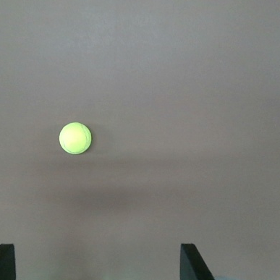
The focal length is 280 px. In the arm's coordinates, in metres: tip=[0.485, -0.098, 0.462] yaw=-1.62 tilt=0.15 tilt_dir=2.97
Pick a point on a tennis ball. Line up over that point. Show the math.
Tennis ball: at (76, 138)
Spot straight below the gripper: (115, 122)
Offset right in the picture ≈ -0.080 m
Offset up in the picture ≈ -0.024 m
Picture right, in the arm's axes = (cos(yaw), sin(yaw)) = (cos(-1.62), sin(-1.62)) = (-0.049, -0.999)
Picture up, in the arm's axes = (-sin(yaw), cos(yaw)) = (0.999, -0.049)
Move = offset right × picture right + offset up × picture up = -0.080 × (-0.049, -0.999) + (-0.024) × (0.999, -0.049) = (-0.020, 0.081) m
New position = tip + move = (0.485, -0.098) + (-0.020, 0.081) = (0.465, -0.017) m
Length of the move = √((-0.020)² + 0.081²) = 0.083 m
Already lined up (within 0.02 m)? 0.083 ≥ 0.02, so no
